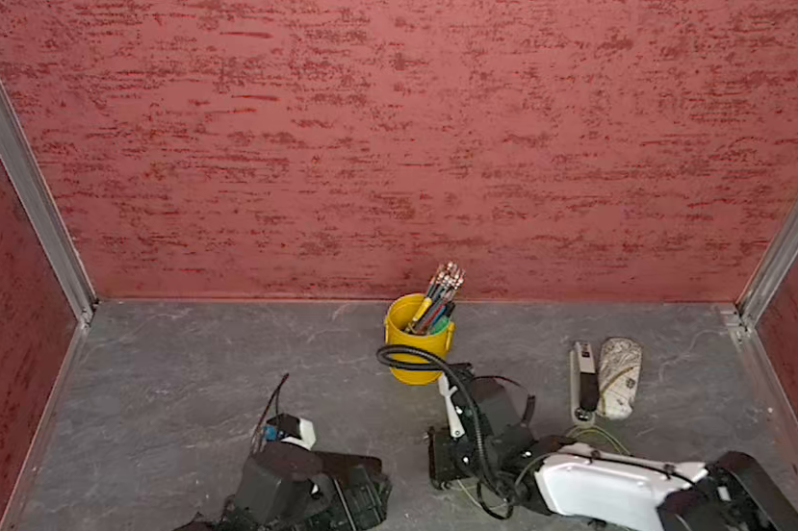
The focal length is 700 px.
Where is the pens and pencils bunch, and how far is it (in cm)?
(434, 313), 104.9 cm
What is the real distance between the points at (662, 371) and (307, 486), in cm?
74.1
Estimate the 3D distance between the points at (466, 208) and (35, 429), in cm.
77.8
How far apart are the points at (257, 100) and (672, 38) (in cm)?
55.5
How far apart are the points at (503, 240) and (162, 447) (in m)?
0.64
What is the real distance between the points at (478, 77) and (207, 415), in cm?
63.7
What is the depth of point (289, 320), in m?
1.22
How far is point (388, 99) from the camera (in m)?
0.96
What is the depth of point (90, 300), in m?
1.25
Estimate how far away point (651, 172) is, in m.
1.06
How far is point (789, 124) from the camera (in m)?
1.01
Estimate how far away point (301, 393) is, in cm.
111.1
